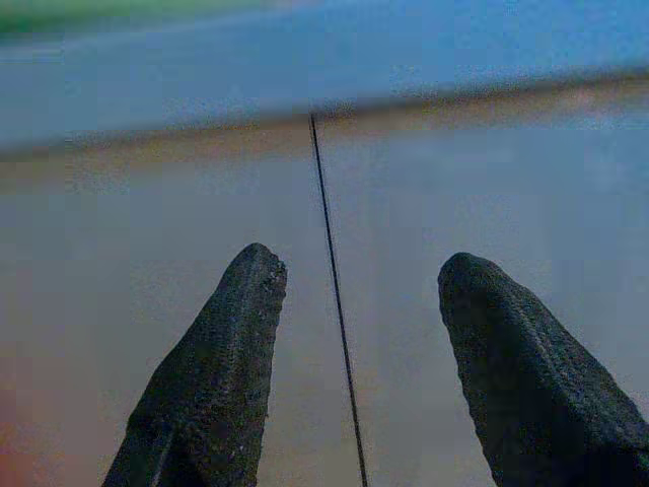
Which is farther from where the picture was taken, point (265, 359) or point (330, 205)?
point (330, 205)

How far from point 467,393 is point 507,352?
0.84 inches

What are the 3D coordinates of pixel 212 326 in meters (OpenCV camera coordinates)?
(-0.020, 0.015, 0.072)

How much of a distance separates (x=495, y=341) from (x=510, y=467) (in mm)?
21

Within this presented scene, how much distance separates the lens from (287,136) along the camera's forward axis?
0.201 metres

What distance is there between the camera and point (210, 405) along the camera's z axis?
2.39 inches

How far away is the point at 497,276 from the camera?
84 millimetres

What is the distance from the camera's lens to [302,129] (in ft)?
0.653

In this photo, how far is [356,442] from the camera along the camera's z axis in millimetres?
308

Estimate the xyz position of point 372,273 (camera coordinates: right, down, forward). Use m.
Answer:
(0.028, 0.018, 0.240)

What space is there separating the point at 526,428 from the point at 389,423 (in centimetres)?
25.0

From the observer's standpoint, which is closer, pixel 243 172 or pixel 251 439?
pixel 251 439

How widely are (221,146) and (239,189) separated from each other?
25mm

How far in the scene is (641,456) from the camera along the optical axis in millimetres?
53

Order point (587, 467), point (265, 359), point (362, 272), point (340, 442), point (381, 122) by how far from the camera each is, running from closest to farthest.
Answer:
point (587, 467) < point (265, 359) < point (381, 122) < point (362, 272) < point (340, 442)

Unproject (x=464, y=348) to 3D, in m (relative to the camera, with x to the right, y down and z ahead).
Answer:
(0.031, 0.024, 0.091)

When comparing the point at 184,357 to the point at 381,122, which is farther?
the point at 381,122

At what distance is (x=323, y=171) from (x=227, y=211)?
0.058 meters

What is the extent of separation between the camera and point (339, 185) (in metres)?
0.216

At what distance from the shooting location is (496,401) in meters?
0.075

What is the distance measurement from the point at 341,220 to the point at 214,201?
70 millimetres

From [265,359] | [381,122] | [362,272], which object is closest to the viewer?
[265,359]

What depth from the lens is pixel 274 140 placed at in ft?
0.667
